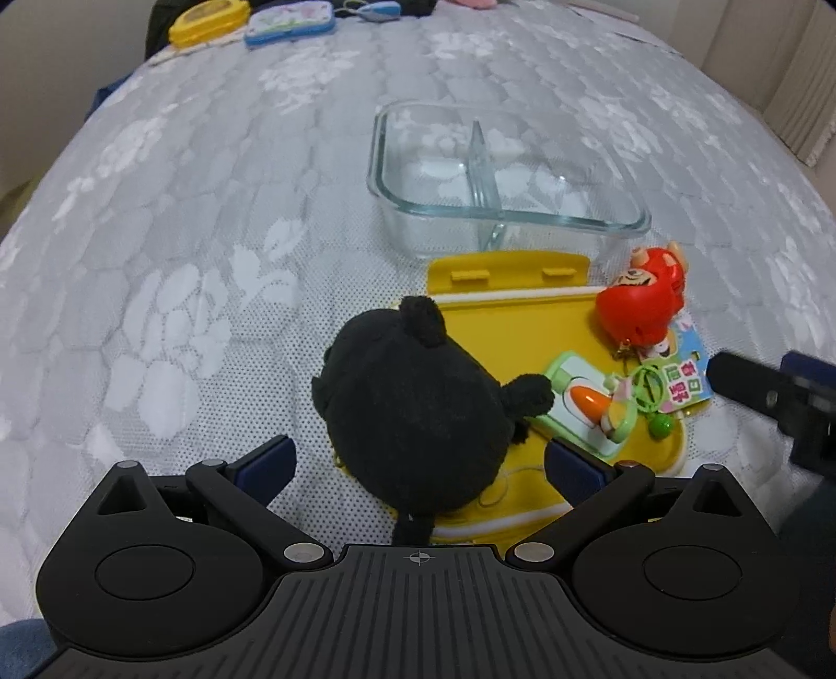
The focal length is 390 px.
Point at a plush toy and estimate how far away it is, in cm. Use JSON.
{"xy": [419, 420], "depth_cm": 13.5}
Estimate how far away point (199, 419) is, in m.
0.19
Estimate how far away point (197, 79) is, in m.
0.40
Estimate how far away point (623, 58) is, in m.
0.55
